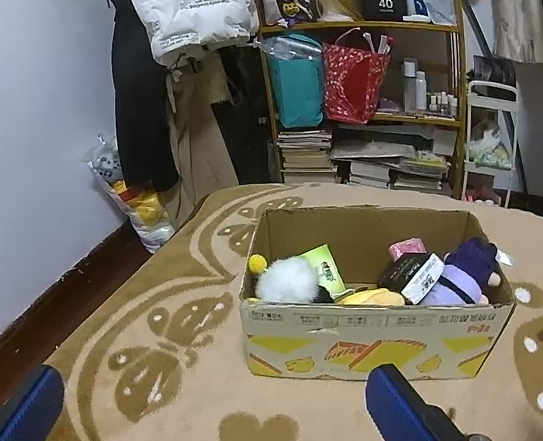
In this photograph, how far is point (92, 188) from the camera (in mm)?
1229

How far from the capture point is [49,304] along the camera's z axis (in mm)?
1070

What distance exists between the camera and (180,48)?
0.86 meters

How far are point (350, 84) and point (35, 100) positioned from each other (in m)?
1.02

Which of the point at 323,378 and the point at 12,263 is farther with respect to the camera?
the point at 12,263

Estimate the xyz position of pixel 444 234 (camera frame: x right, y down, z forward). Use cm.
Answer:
(20.2, 1.1, 38.5)

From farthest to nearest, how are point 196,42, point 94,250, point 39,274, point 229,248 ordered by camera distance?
point 94,250 → point 39,274 → point 196,42 → point 229,248

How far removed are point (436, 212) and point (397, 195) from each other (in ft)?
1.00

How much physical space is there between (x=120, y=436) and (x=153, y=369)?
9.1 cm

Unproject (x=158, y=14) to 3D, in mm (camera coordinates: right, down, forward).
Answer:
(-272, -557, 809)

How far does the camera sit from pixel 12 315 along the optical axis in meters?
0.94

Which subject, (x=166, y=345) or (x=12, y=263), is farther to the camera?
(x=12, y=263)

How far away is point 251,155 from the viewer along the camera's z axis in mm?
1361

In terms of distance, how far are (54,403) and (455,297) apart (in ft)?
0.98

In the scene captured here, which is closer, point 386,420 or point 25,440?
point 25,440

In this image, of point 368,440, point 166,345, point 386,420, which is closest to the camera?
point 386,420

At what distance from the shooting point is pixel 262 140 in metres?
1.37

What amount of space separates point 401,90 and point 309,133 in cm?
40.1

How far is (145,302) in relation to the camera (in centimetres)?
46.7

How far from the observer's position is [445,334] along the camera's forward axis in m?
0.28

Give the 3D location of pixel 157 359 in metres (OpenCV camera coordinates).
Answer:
(-0.128, 0.158, 0.373)

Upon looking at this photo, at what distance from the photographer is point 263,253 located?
1.265 feet

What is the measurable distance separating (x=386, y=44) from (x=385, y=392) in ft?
3.71
